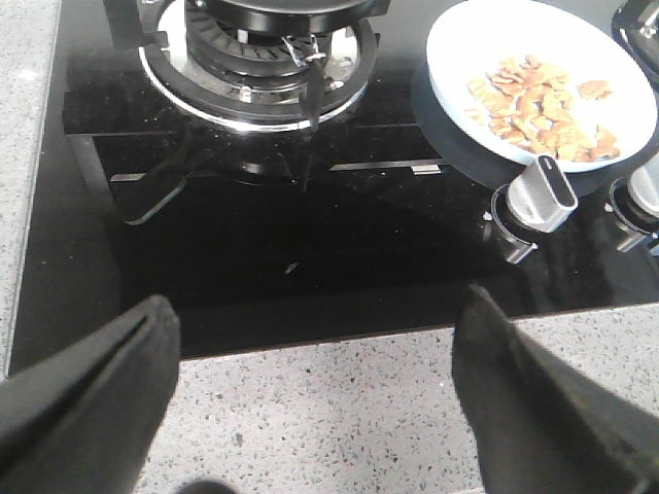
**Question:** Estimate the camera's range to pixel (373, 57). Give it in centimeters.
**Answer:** 40.0 centimeters.

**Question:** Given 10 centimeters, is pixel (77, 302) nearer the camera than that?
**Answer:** No.

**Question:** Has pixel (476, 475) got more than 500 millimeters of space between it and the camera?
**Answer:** No.

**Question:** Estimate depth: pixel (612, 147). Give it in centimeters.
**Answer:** 38.1 centimeters.

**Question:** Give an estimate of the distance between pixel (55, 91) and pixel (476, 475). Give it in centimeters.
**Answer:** 35.3 centimeters.

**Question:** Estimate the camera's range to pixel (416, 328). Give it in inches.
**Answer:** 11.6 inches.

